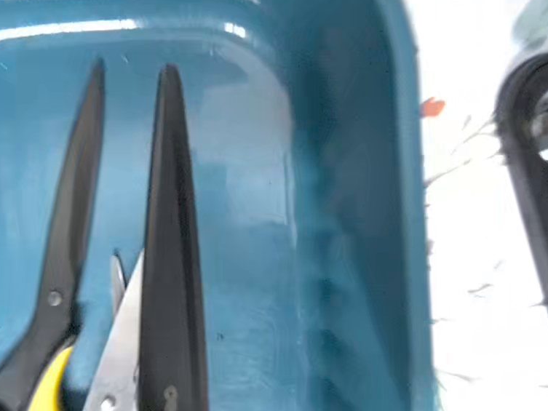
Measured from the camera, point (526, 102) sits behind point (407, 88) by 6.5 centimetres.
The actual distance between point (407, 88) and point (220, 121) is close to 7.5 centimetres.
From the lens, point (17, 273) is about 16.3 centimetres away.
